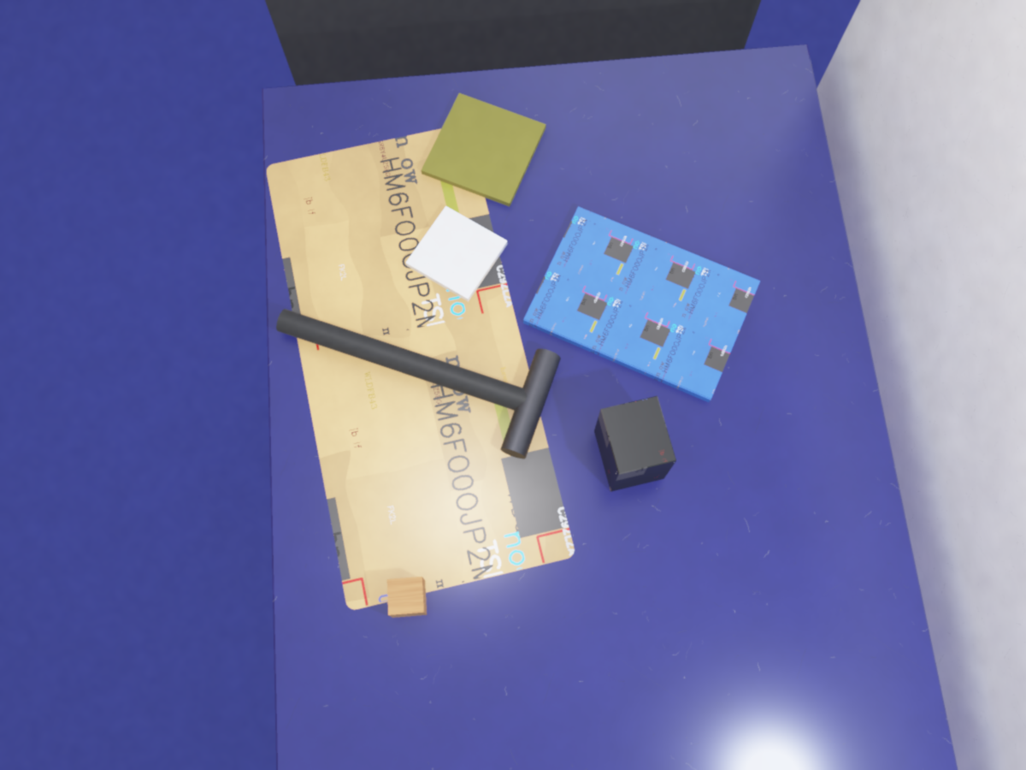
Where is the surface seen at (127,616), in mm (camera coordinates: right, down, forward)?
(-685, 411, 1785)

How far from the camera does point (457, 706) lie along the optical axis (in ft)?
3.083

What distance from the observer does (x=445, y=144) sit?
1104 millimetres

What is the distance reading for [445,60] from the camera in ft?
4.615

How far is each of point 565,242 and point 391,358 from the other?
224 mm

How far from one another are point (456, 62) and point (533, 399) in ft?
2.076

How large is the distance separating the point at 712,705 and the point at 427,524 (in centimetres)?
32.0

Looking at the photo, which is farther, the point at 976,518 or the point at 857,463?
the point at 857,463

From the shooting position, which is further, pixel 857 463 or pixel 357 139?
pixel 357 139

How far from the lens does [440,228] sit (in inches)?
42.28

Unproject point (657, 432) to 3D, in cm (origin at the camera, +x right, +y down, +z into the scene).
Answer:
(13.4, 4.4, 93.0)

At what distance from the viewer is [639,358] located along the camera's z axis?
102.8cm

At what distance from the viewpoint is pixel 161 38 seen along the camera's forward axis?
213.7cm

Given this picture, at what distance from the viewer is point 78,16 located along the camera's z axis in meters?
2.154

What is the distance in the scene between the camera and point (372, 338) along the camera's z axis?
1025 millimetres

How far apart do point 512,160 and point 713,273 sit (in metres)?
0.251

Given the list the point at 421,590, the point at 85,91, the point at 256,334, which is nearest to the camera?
the point at 421,590
